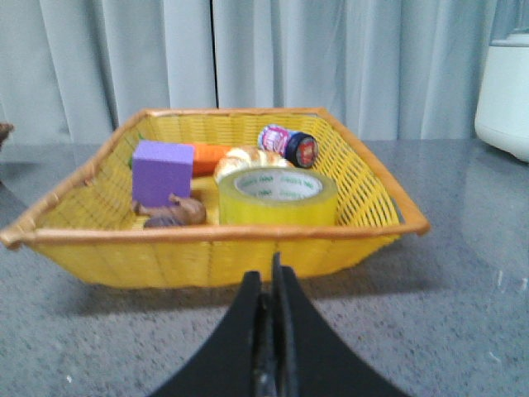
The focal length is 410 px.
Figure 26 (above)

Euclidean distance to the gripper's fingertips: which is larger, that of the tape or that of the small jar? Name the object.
The small jar.
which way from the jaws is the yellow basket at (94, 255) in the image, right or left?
Left.
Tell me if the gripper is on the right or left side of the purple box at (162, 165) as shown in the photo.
Right.
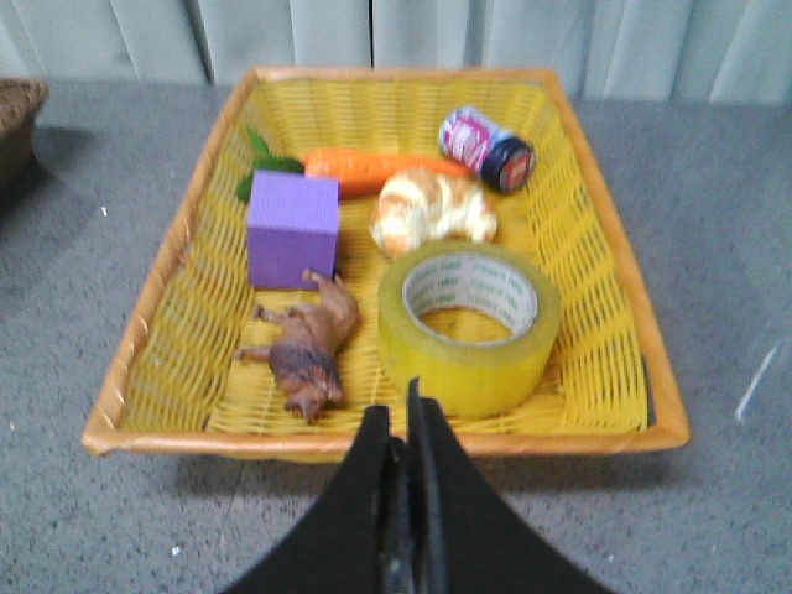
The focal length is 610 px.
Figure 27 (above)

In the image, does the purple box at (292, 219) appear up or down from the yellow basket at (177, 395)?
Up.
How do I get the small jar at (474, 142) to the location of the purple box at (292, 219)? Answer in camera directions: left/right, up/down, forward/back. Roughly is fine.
14 cm to the left, 8 cm down and 10 cm back.
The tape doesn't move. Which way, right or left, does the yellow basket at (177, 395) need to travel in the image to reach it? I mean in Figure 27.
Right.
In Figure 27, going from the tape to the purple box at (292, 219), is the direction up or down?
Up.
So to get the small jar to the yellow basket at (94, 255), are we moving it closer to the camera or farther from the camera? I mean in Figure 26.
Closer.
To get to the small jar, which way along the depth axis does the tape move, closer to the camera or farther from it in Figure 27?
Farther.
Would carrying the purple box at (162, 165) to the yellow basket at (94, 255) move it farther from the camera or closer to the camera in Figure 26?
Closer.
